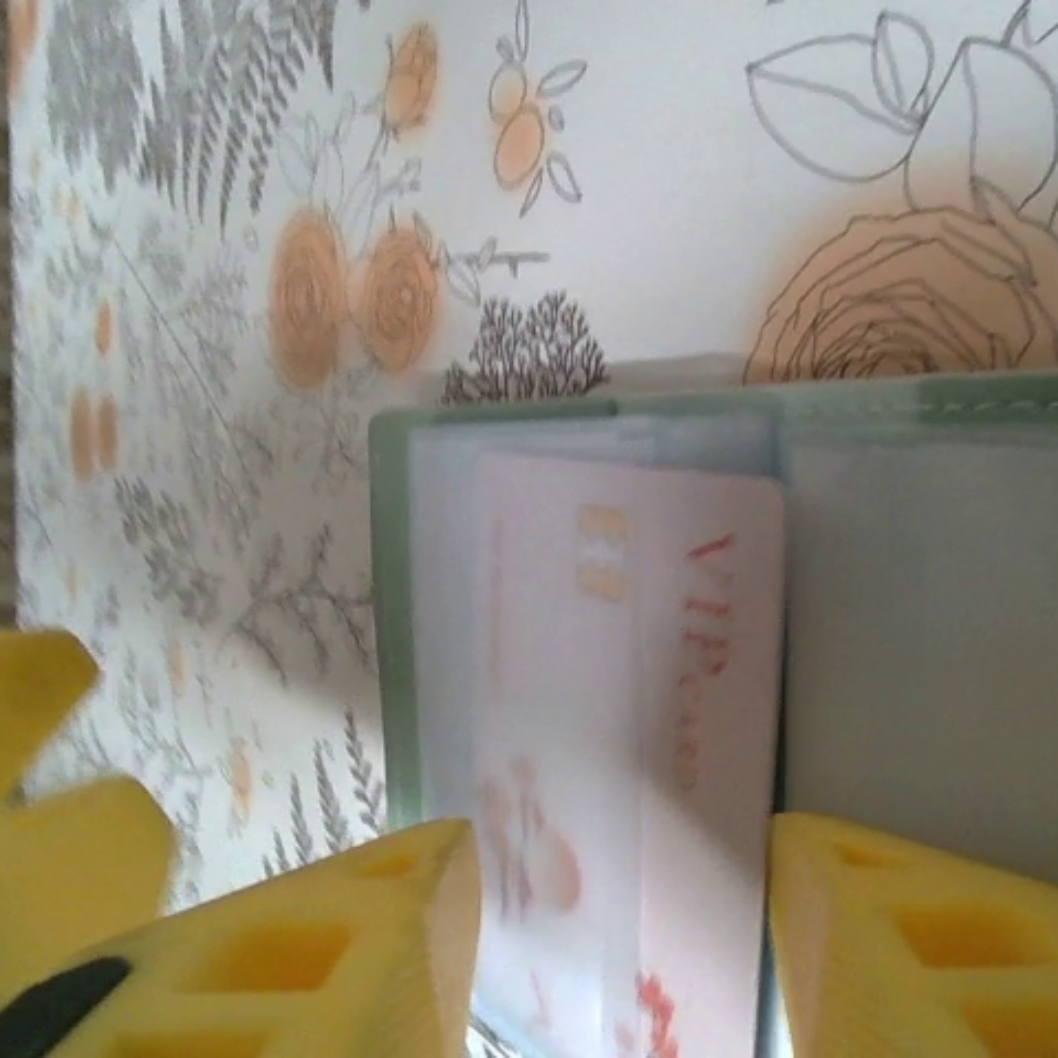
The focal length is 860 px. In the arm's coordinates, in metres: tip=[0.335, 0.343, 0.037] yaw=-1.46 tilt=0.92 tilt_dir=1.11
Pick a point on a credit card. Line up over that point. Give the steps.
Credit card: pixel (631, 706)
Going straight down, the gripper lands at: (703, 829)
Offset right in the image ≈ -0.012 m
Offset up in the image ≈ 0.013 m
Image right, in the arm's axes = (cos(yaw), sin(yaw)) = (cos(-1.46), sin(-1.46)) = (0.111, -0.994)
Image up, in the arm's axes = (-sin(yaw), cos(yaw)) = (0.994, 0.111)
Move = offset right × image right + offset up × image up = -0.012 × (0.111, -0.994) + 0.013 × (0.994, 0.111) = (0.012, 0.013) m
Goal = tip + move = (0.335, 0.343) + (0.012, 0.013) = (0.347, 0.356) m
Distance to move = √(0.012² + 0.013²) = 0.018 m
Lined up before the move (within 0.02 m)? 0.018 < 0.02, so yes
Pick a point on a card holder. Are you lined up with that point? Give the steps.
Card holder: pixel (1028, 640)
Going straight down, the gripper lands at: (703, 829)
Offset right in the image ≈ 0.036 m
Offset up in the image ≈ 0.025 m
Image right, in the arm's axes = (cos(yaw), sin(yaw)) = (cos(-1.46), sin(-1.46)) = (0.111, -0.994)
Image up, in the arm's axes = (-sin(yaw), cos(yaw)) = (0.994, 0.111)
Move = offset right × image right + offset up × image up = 0.036 × (0.111, -0.994) + 0.025 × (0.994, 0.111) = (0.029, -0.033) m
Goal = tip + move = (0.335, 0.343) + (0.029, -0.033) = (0.364, 0.310) m
Distance to move = √(0.029² + (-0.033)²) = 0.044 m
Lined up (within 0.02 m)? 0.044 ≥ 0.02, so no
